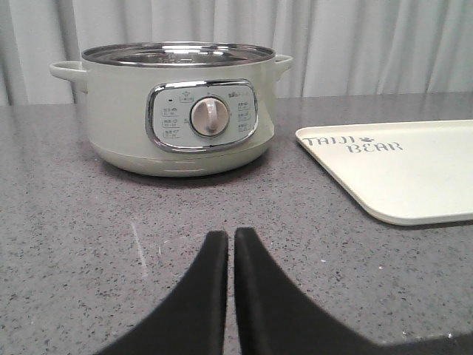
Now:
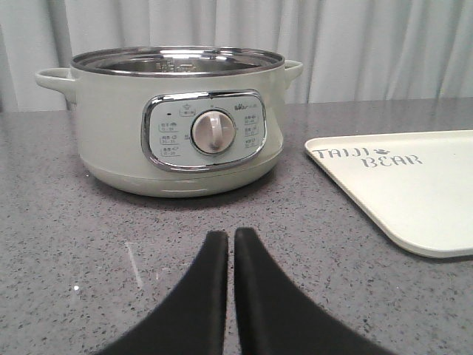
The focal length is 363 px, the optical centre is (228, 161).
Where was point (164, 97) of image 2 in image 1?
[166, 85]
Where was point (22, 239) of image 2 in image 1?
[40, 211]
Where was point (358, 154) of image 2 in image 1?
[345, 142]
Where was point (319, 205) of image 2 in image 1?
[305, 184]
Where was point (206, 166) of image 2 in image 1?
[203, 148]
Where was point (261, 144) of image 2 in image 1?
[252, 129]
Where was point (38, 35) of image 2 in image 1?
[47, 33]
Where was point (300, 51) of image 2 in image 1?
[294, 48]
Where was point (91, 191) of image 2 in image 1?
[100, 173]
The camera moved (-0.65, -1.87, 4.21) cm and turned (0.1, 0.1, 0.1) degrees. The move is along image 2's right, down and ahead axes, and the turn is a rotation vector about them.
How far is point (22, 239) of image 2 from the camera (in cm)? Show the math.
Same point in image 1: (40, 211)
Lens distortion: small
Corrected for the turn = (40, 211) rotated by (-0.1, -0.1, -0.1) degrees = (39, 212)
Parallax in y = 212 - 239 = -27 px
Pixels from centre = 212 - 161 = 51 px
Depth = (focal length * move down - pixels from centre * move ahead) / parallax = (363 * (-1.87) - 51 * 4.21) / (-27) = (-678.81 - 214.71) / (-27) = -893.52 / (-27) = 33.1 cm
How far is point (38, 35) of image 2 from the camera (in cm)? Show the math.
Same point in image 1: (47, 33)
Lens distortion: small
Corrected for the turn = (47, 33) rotated by (-0.1, -0.1, -0.1) degrees = (46, 34)
Parallax in x = 46 - 38 = 8 px, too small to triangulate
Estimated depth ~ 66.6 cm
